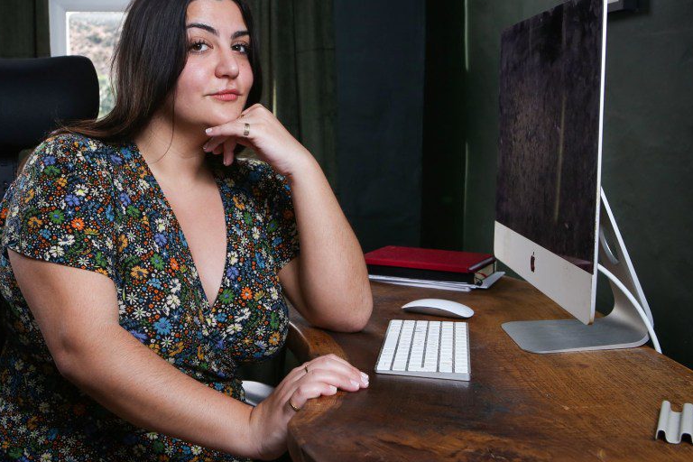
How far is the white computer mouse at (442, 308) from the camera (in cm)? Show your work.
Edges: (403, 304), (474, 314)
True size ≈ 13.0 cm
Size in the image = √((474 − 403)² + (314 − 304)²) = 72 px
Focal length ≈ 760 px
Depth = focal length × true size / size in the image = 760 × 13.0 / 72 = 137.2 cm
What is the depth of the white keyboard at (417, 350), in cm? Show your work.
Edges: (378, 355), (470, 361)
True size ≈ 13.9 cm
Size in the image = √((470 − 378)² + (361 − 355)²) = 92 px
Depth = focal length × true size / size in the image = 760 × 13.9 / 92 = 114.8 cm
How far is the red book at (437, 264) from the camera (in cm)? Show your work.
Edges: (364, 256), (489, 267)
True size ≈ 28.3 cm
Size in the image = √((489 − 364)² + (267 − 256)²) = 125 px
Depth = focal length × true size / size in the image = 760 × 28.3 / 125 = 172.1 cm
